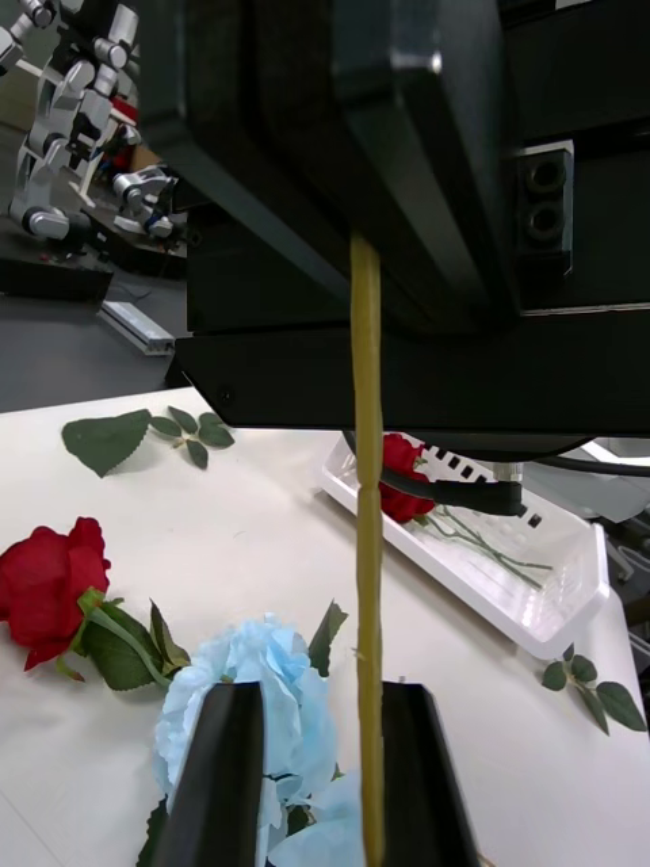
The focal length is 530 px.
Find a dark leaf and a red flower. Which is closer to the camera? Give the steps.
Dark leaf: pixel (100, 447), depth ≈ 52.4 cm
Red flower: pixel (41, 585), depth ≈ 31.0 cm
Depths: 31.0 < 52.4
Answer: red flower
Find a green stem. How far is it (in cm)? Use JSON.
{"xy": [98, 615], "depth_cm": 33.2}
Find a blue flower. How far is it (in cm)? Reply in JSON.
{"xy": [298, 729], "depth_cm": 26.1}
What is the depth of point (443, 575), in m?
0.611
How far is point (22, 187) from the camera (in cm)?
245.5
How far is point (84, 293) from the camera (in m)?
2.666
